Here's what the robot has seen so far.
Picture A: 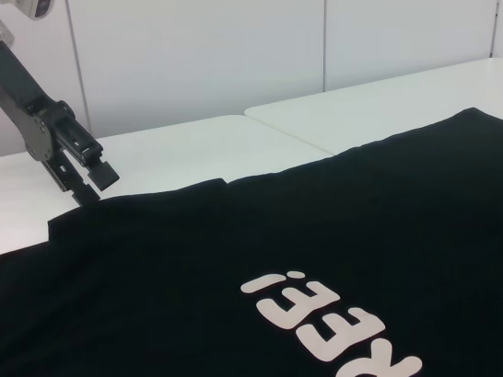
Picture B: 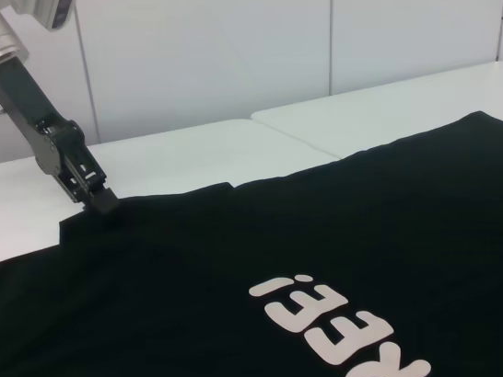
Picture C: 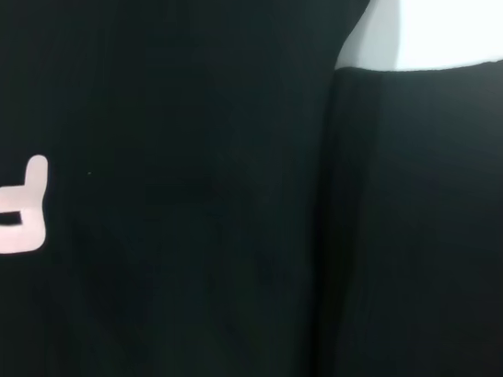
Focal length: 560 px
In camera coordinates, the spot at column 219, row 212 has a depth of 24.0 centimetres.
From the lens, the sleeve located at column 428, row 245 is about 20.5 centimetres away.
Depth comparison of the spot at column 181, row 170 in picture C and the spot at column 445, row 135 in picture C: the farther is the spot at column 181, row 170 in picture C.
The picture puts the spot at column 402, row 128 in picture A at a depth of 74.9 centimetres.
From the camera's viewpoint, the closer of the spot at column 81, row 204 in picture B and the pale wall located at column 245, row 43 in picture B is the spot at column 81, row 204 in picture B.
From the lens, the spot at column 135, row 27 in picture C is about 28.9 centimetres away.
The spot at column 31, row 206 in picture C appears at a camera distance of 27.9 centimetres.
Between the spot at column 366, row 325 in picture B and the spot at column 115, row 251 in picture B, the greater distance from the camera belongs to the spot at column 115, row 251 in picture B.
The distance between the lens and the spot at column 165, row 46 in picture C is 27.8 centimetres.
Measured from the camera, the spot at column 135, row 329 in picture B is 37.8 centimetres away.
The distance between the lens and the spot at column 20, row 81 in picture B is 50.0 centimetres.
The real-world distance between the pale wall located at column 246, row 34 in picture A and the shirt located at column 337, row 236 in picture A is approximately 48.8 centimetres.
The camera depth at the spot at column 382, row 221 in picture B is 50.9 centimetres.
